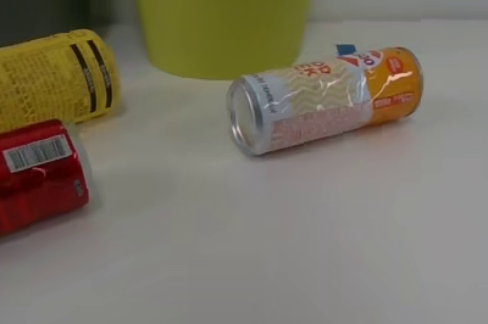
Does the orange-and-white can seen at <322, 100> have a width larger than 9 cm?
No

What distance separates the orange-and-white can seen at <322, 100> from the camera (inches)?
12.3 in

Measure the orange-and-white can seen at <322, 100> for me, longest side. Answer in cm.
13.9 cm

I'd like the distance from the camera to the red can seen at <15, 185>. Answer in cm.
24.7 cm

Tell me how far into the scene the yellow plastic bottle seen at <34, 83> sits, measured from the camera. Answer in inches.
12.7 in

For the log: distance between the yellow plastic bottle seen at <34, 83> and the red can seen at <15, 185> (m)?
0.109 m

